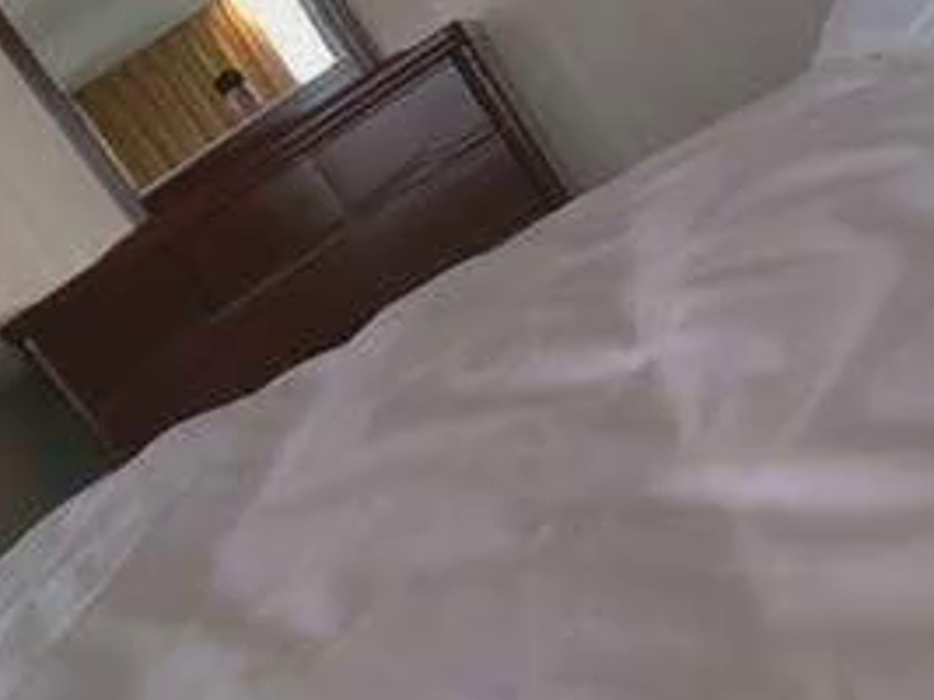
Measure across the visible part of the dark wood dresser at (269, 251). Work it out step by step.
Real size ≈ 114.6 cm
Edges: (53, 384), (510, 104)
Size in pixels = sqrt((510 - 53)^2 + (384 - 104)^2) = 536 px
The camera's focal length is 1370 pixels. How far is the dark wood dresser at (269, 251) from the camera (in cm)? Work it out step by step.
Depth = focal length * real size / size in pixels = 1370 * 114.6 / 536 = 292.9 cm
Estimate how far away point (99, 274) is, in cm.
285.5
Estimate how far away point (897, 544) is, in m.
0.36
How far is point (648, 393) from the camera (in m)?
0.60
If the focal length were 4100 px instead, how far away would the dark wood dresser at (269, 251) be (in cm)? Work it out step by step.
Depth = focal length * real size / size in pixels = 4100 * 114.6 / 536 = 876.6 cm
